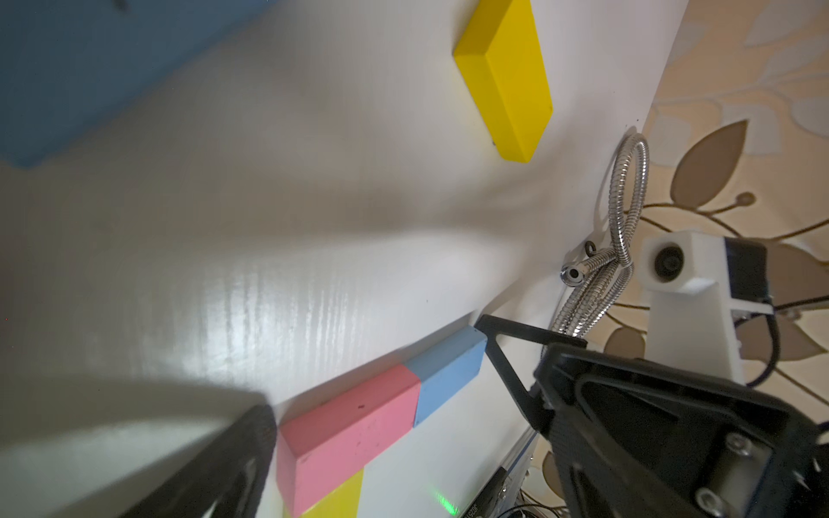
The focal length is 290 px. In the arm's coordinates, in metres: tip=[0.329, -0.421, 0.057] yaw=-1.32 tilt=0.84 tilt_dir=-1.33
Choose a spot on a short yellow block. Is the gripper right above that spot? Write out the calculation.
Short yellow block: pixel (499, 60)
Going straight down, the gripper lands at: (348, 363)
Gap right in the image ≈ 0.068 m
Gap up in the image ≈ 0.100 m
Image right, in the arm's axes = (cos(yaw), sin(yaw)) = (cos(-1.32), sin(-1.32)) = (0.248, -0.969)
Image up, in the arm's axes = (-sin(yaw), cos(yaw)) = (0.969, 0.248)
Move = gap right × image right + gap up × image up = 0.068 × (0.248, -0.969) + 0.100 × (0.969, 0.248) = (0.114, -0.041) m
Goal = tip + move = (0.329, -0.421) + (0.114, -0.041) = (0.443, -0.462) m
Distance to move = √(0.114² + (-0.041)²) = 0.121 m
Lined up (within 0.02 m)? 0.121 ≥ 0.02, so no
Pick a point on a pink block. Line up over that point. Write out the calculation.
Pink block: pixel (332, 439)
Going straight down, the gripper lands at: (348, 363)
Gap right in the image ≈ -0.018 m
Gap up in the image ≈ -0.011 m
Image right, in the arm's axes = (cos(yaw), sin(yaw)) = (cos(-1.32), sin(-1.32)) = (0.248, -0.969)
Image up, in the arm's axes = (-sin(yaw), cos(yaw)) = (0.969, 0.248)
Move = gap right × image right + gap up × image up = -0.018 × (0.248, -0.969) + (-0.011) × (0.969, 0.248) = (-0.015, 0.015) m
Goal = tip + move = (0.329, -0.421) + (-0.015, 0.015) = (0.314, -0.406) m
Distance to move = √((-0.015)² + 0.015²) = 0.021 m
Lined up already (within 0.02 m)? 0.021 ≥ 0.02, so no
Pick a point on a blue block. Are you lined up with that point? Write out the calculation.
Blue block: pixel (447, 365)
Going straight down, the gripper lands at: (348, 363)
Gap right in the image ≈ 0.046 m
Gap up in the image ≈ -0.025 m
Image right, in the arm's axes = (cos(yaw), sin(yaw)) = (cos(-1.32), sin(-1.32)) = (0.248, -0.969)
Image up, in the arm's axes = (-sin(yaw), cos(yaw)) = (0.969, 0.248)
Move = gap right × image right + gap up × image up = 0.046 × (0.248, -0.969) + (-0.025) × (0.969, 0.248) = (-0.013, -0.051) m
Goal = tip + move = (0.329, -0.421) + (-0.013, -0.051) = (0.316, -0.472) m
Distance to move = √((-0.013)² + (-0.051)²) = 0.053 m
Lined up (within 0.02 m)? 0.053 ≥ 0.02, so no
